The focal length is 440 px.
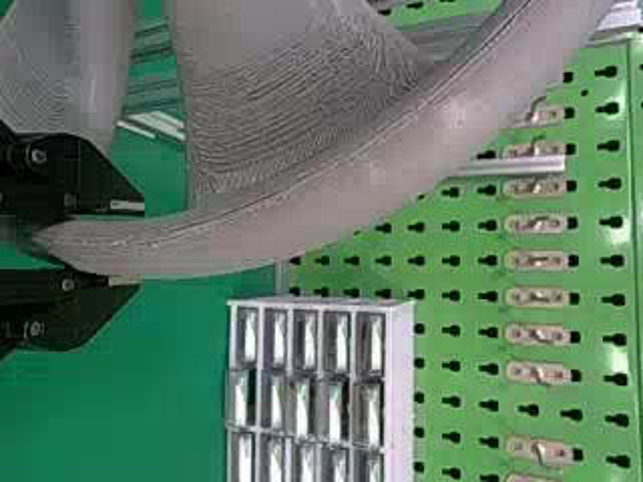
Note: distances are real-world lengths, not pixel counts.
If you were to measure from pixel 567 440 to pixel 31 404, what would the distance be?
0.603 meters

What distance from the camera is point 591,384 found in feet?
1.806

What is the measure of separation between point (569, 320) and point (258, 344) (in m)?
0.405

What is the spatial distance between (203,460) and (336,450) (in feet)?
0.518

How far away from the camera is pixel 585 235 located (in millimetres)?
560

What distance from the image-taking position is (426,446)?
625 mm

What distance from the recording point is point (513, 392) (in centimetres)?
58.4

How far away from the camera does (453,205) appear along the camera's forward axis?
62.6 cm

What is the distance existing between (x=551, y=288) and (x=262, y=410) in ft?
1.345

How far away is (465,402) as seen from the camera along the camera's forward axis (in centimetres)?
60.8

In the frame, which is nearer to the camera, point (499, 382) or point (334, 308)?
point (334, 308)

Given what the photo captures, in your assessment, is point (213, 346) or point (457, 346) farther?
point (457, 346)

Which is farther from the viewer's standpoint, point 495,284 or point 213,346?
point 495,284

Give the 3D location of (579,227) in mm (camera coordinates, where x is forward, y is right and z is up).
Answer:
(563, 334, 17)

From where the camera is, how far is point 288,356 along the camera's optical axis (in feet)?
1.782

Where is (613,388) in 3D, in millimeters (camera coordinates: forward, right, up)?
(541, 366, -185)

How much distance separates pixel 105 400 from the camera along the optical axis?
1.258 feet

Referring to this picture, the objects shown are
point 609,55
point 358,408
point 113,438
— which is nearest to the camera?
point 113,438

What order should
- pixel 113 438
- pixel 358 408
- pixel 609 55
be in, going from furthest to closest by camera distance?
pixel 609 55, pixel 358 408, pixel 113 438

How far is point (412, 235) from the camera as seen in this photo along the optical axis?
647 mm

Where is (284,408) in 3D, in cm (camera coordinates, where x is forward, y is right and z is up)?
(55.0, -4.8, -21.4)

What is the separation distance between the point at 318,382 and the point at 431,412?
20.7cm

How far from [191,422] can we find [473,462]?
389 mm
